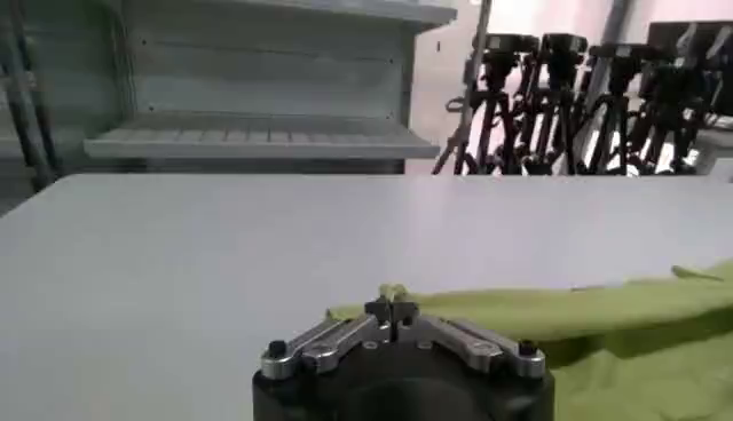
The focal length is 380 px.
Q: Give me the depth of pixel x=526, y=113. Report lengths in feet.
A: 4.3 feet.
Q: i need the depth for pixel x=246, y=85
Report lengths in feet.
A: 4.1 feet.
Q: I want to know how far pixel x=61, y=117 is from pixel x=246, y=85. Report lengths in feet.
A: 1.8 feet.
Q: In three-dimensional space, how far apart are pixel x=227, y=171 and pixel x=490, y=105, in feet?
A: 3.0 feet.
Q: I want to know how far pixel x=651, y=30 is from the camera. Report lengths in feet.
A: 5.9 feet.
